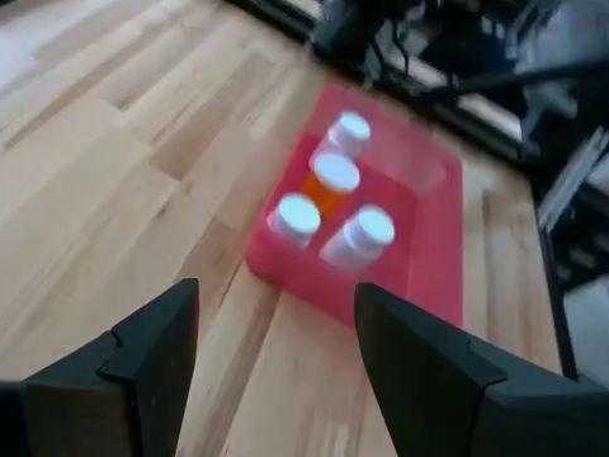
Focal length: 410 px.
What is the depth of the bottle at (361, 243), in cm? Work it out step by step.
Real size ~ 3.9 cm
Edge pixels: (344, 225), (376, 258)
Apparent size = sqrt((376 - 344)**2 + (258 - 225)**2) = 46 px
Distance from the camera = focal length * real size / apparent size = 410 * 3.9 / 46 = 34.8 cm
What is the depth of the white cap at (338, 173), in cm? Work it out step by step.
Real size ~ 4.9 cm
Edge pixels: (312, 160), (358, 183)
Apparent size = sqrt((358 - 312)**2 + (183 - 160)**2) = 51 px
Distance from the camera = focal length * real size / apparent size = 410 * 4.9 / 51 = 39.4 cm
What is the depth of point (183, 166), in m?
0.414
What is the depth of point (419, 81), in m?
0.664
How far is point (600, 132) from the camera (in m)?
0.576
